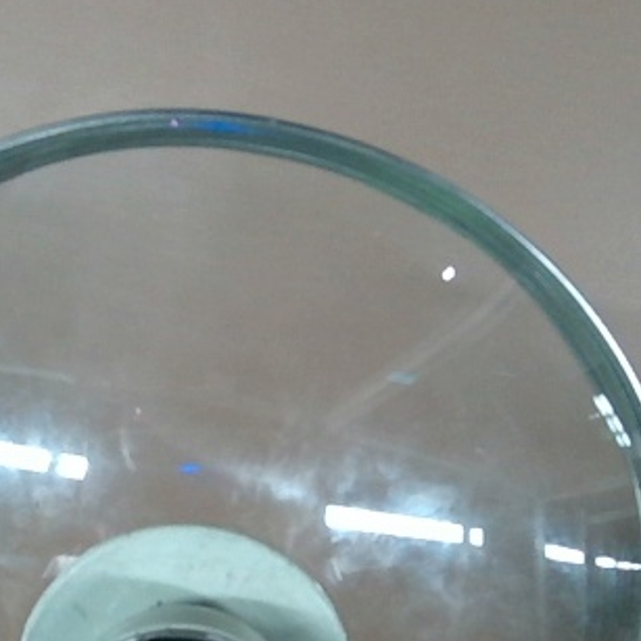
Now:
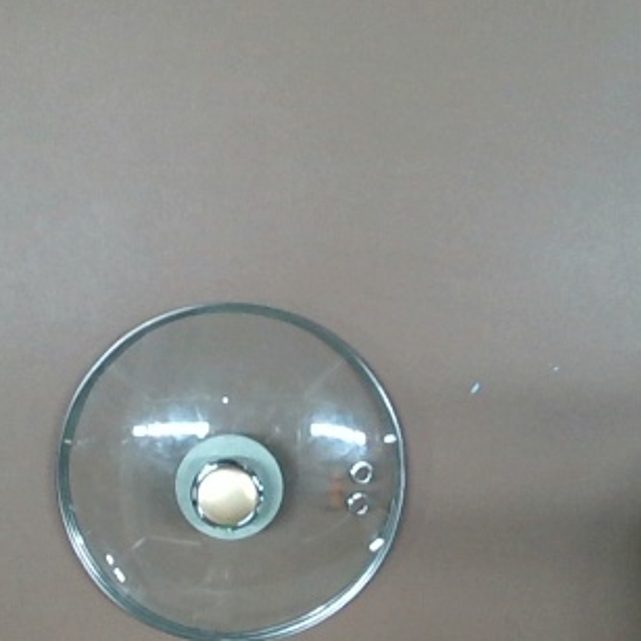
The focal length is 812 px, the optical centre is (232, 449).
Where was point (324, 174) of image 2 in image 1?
[265, 82]
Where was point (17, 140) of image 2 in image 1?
out of view
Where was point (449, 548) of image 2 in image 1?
hidden
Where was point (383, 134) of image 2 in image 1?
[344, 44]
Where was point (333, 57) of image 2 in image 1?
out of view
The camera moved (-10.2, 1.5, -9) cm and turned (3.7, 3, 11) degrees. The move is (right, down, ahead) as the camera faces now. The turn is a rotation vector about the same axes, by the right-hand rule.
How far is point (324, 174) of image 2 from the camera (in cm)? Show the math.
Match in image 1: (265, 82)
Lens distortion: small
Corrected for the turn = (265, 82) rotated by (-3.7, -3, -11) degrees = (158, 147)
Parallax in x = 158 − 324 = -166 px
Pixels from centre = 158 − 232 = -74 px
Depth = (focal length × move right − pixels from centre × move ahead) / parallax = (812 × (-10.2) − (-74) × (-9)) / (-166) = (-8282.4 − 666) / (-166) = -8948.4 / (-166) = 53.9 cm
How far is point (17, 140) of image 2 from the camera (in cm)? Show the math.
Match in image 1: out of view, so can't triangulate
Estimated depth ≈ 53.6 cm
